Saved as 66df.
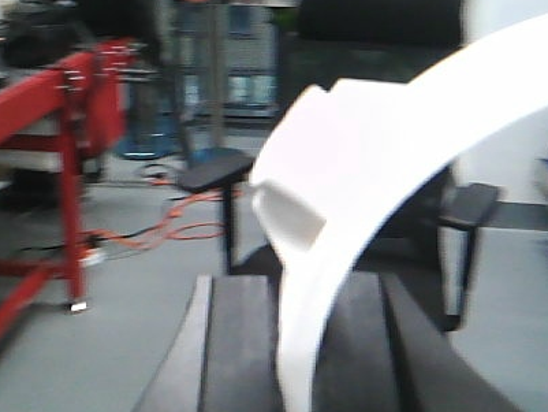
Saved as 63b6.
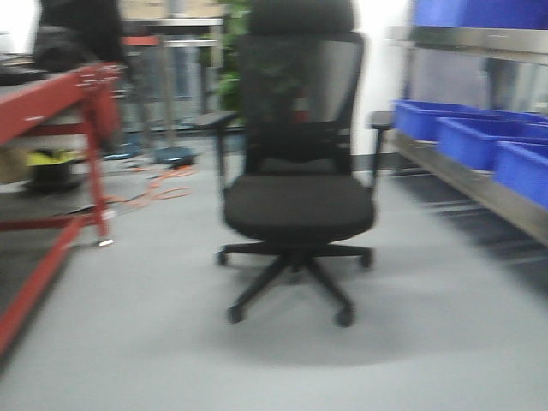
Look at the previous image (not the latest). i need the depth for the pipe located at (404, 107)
~0.093 meters.
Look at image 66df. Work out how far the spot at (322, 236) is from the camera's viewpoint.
~0.085 meters.
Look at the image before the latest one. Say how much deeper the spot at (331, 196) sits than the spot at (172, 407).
~0.022 meters.
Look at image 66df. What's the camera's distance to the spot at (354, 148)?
~0.107 meters.
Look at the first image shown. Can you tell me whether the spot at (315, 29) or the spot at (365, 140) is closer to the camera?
The spot at (365, 140).
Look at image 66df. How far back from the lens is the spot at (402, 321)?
~0.092 meters.
